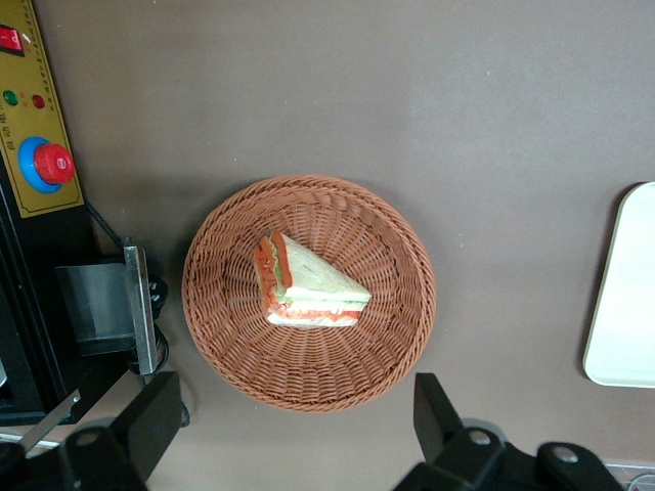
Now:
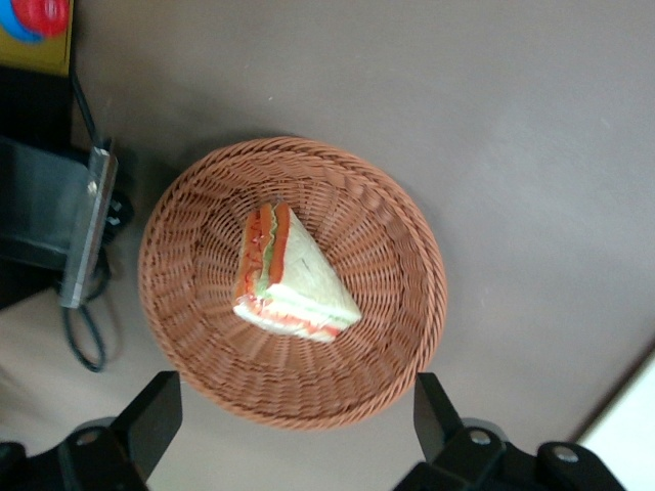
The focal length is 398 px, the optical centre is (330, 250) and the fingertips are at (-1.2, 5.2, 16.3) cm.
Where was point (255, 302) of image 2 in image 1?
[281, 308]
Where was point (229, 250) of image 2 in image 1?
[250, 284]
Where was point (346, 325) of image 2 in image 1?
[362, 306]
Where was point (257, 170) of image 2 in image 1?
[246, 215]
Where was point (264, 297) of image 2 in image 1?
[285, 301]
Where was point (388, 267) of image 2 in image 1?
[375, 248]
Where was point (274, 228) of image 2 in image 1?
[275, 252]
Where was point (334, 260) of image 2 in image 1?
[331, 259]
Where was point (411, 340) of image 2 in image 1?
[416, 296]
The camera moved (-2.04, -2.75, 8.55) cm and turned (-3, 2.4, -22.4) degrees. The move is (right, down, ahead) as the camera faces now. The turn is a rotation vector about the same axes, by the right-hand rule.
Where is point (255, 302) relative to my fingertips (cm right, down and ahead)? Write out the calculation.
In image 1: (281, 308)
Lens distortion: small
Without the rotation = (281, 308) rotated by (3, -2.4, 22.4) degrees = (250, 261)
Parallax in y = 261 - 302 = -41 px
Pixels from centre = 261 - 250 = 11 px
Depth = (focal length × move down - pixels from centre × move ahead) / parallax = (398 × (-2.75) - 11 × 8.55) / (-41) = (-1094.5 - 94.05) / (-41) = -1188.55 / (-41) = 29.0 cm
Right of the camera = (x - centre x) × depth / focal length = (255 - 330) × 29.0 / 398 = -5.5 cm
Down from the camera = (y - centre y) × depth / focal length = (302 - 250) × 29.0 / 398 = 3.8 cm
Offset = (right, down, depth) - fingertips = (-5.5, 3.8, 29.0) - (-1.2, 5.2, 16.3) = (-4.3, -1.4, 12.7) cm
Would the fingertips close on that exact spot? no
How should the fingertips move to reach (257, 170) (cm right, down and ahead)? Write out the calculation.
In image 1: (246, 215)
Lens distortion: small
Without the rotation = (246, 215) rotated by (3, -2.4, 22.4) degrees = (252, 161)
Parallax in y = 161 - 170 = -9 px, too small to triangulate
Estimated depth ≈ 36.2 cm
Right of the camera = (x - centre x) × depth / focal length = (257 - 330) × 36.2 / 398 = -6.6 cm
Down from the camera = (y - centre y) × depth / focal length = (170 - 250) × 36.2 / 398 = -7.3 cm
Offset = (right, down, depth) - fingertips = (-6.6, -7.3, 36.2) - (-1.2, 5.2, 16.3) = (-5.4, -12.5, 19.9) cm
Would the fingertips close on that exact spot? no
